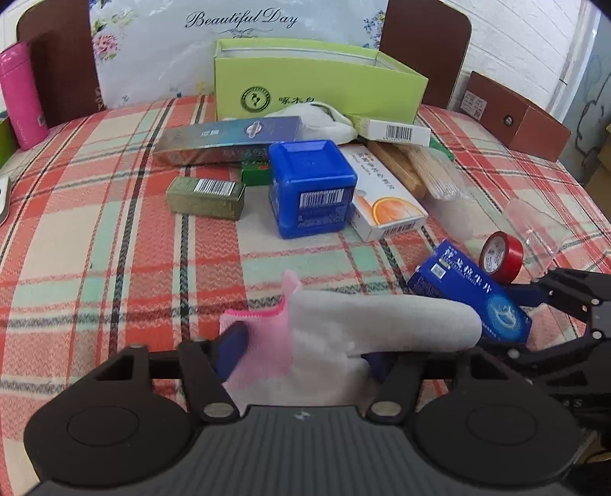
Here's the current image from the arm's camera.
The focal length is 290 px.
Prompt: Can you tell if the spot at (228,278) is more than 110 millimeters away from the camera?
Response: yes

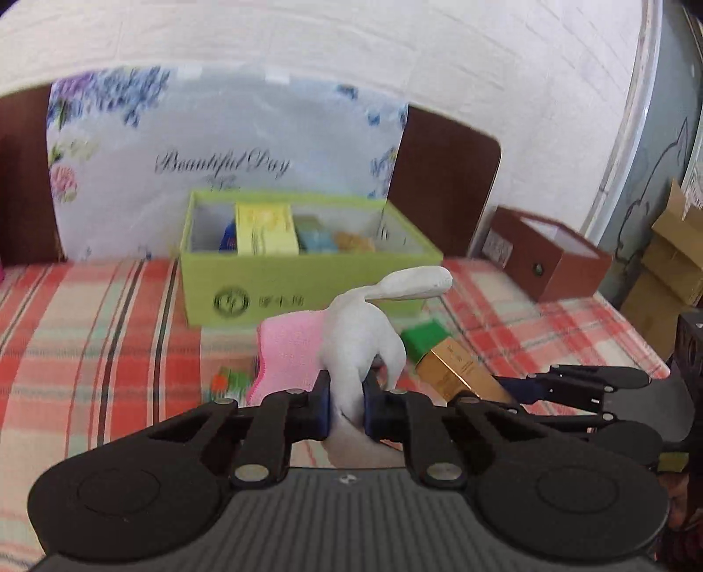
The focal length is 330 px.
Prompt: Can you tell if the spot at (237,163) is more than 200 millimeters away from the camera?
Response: yes

